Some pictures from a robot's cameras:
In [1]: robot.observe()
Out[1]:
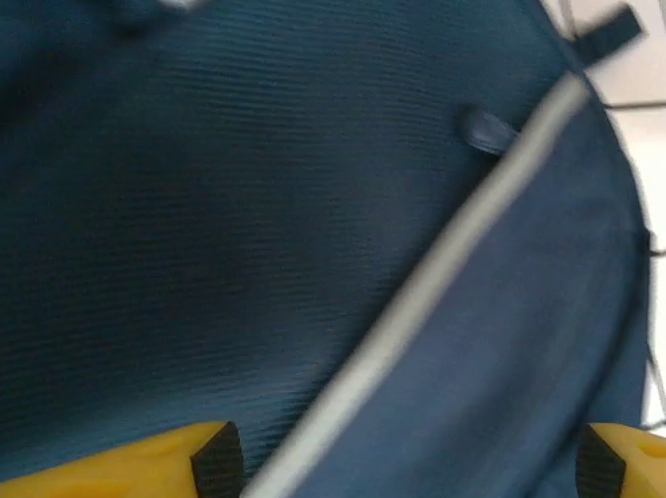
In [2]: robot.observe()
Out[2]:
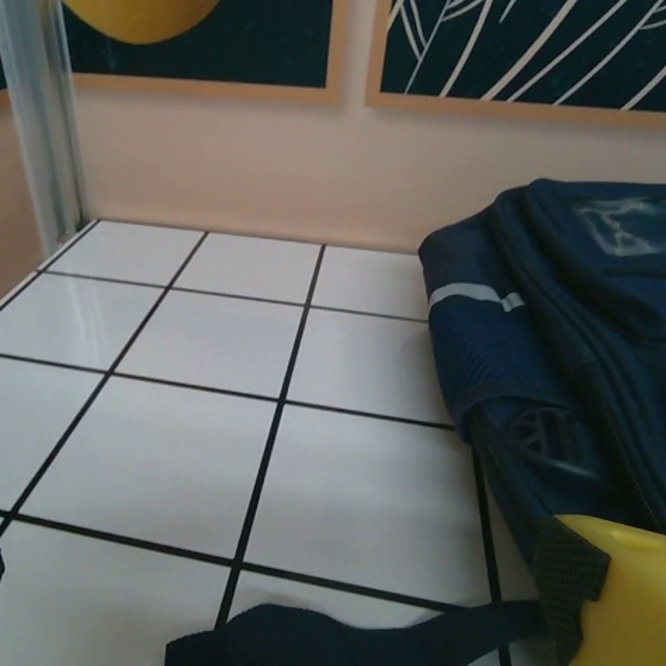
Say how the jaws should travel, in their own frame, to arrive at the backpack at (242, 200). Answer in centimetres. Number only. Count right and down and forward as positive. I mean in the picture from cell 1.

[-4.5, -2.1, 6.9]

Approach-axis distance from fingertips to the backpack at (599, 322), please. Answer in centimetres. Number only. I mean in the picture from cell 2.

14.3

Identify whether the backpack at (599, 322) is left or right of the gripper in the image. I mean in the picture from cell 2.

right

